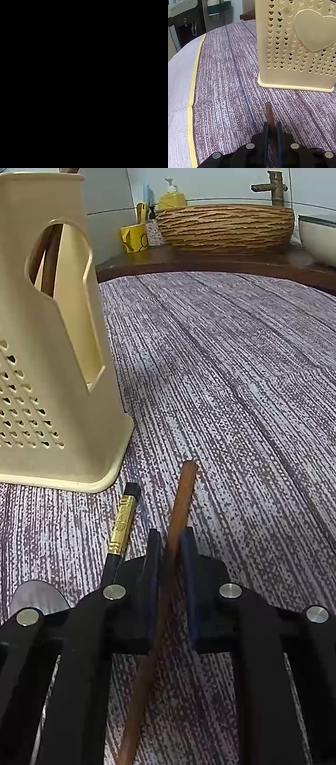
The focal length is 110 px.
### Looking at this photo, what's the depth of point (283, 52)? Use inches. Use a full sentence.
The distance from the camera to point (283, 52) comes out to 4.7 inches.

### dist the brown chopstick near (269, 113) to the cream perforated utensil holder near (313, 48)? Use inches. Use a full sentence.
The distance from the brown chopstick near (269, 113) to the cream perforated utensil holder near (313, 48) is 3.8 inches.

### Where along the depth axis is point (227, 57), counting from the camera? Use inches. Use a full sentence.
The picture puts point (227, 57) at a depth of 9.3 inches.

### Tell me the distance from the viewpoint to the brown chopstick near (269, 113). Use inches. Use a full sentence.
The brown chopstick near (269, 113) appears at a camera distance of 5.3 inches.

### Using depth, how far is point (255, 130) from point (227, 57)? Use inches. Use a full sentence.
The segment joining point (255, 130) and point (227, 57) has a length of 6.7 inches.

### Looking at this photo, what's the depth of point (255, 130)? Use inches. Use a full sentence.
In this image, the depth of point (255, 130) is roughly 4.8 inches.

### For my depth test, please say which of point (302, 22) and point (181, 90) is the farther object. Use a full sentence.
Checking point (302, 22) against point (181, 90), the farther from the camera turns out to be point (181, 90).

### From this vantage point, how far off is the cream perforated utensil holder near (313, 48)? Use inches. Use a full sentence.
The camera is separated from the cream perforated utensil holder near (313, 48) by 4.1 inches.

